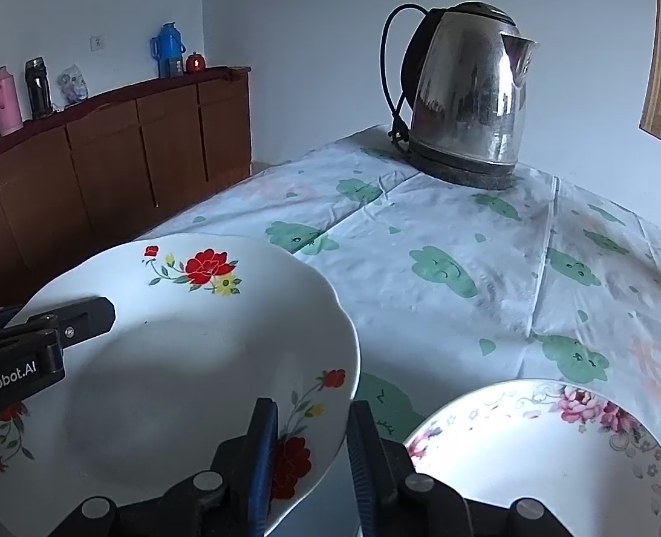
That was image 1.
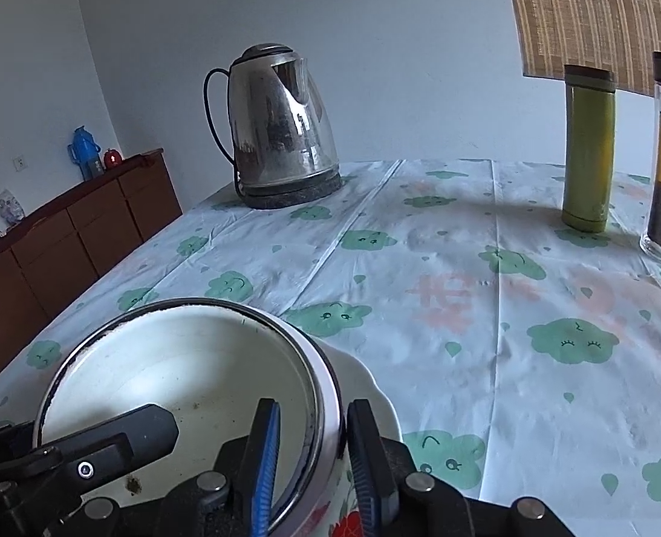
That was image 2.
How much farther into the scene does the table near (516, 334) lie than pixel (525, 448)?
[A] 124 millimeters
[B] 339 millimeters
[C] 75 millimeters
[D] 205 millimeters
[C] 75 millimeters

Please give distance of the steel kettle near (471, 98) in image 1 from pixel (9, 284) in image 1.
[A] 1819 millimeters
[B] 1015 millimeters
[A] 1819 millimeters

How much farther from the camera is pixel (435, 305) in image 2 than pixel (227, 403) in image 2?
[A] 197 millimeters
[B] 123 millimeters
[B] 123 millimeters

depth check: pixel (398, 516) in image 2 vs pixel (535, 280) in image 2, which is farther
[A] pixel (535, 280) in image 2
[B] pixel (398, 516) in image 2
[A] pixel (535, 280) in image 2

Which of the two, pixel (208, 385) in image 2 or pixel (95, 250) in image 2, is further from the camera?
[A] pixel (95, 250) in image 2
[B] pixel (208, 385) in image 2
[A] pixel (95, 250) in image 2

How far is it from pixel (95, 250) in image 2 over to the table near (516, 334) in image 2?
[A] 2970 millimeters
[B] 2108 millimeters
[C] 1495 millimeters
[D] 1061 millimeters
[B] 2108 millimeters

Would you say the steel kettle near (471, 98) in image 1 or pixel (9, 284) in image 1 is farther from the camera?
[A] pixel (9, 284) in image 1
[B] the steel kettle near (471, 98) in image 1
[A] pixel (9, 284) in image 1

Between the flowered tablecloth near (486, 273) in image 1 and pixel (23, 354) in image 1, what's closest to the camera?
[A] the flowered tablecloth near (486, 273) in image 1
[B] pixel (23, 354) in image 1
[B] pixel (23, 354) in image 1

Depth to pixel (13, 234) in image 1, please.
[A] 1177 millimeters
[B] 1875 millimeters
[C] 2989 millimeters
[A] 1177 millimeters

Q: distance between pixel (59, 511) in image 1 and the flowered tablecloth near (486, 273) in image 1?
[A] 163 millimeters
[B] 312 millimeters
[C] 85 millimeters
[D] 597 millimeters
[B] 312 millimeters

